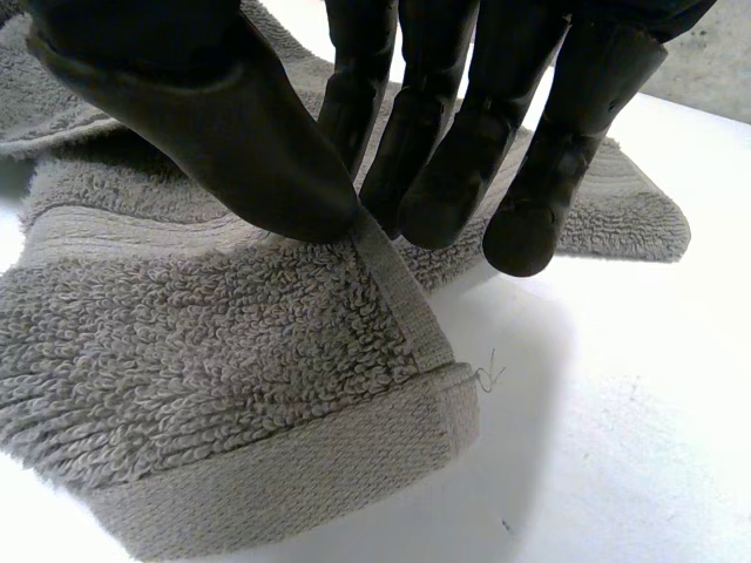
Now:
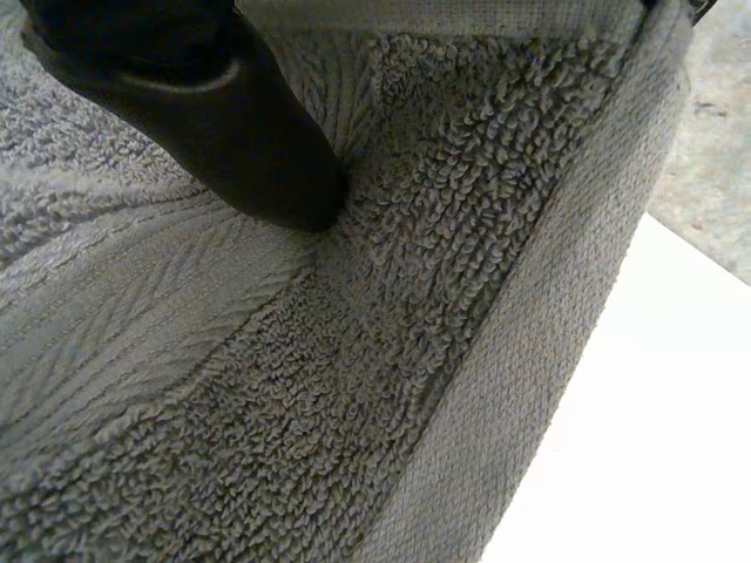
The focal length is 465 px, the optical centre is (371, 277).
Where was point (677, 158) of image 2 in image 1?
out of view
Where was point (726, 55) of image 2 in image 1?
out of view
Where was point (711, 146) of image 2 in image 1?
out of view
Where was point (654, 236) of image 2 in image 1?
out of view
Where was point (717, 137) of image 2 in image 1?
out of view
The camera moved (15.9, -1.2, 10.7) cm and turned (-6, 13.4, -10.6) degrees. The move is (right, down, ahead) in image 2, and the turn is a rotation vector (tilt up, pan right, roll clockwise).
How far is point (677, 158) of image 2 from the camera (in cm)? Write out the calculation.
Match in image 1: out of view, so can't triangulate
Depth ≈ 46.3 cm
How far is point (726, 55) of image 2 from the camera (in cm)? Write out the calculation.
Match in image 1: out of view, so can't triangulate
Depth ≈ 41.4 cm
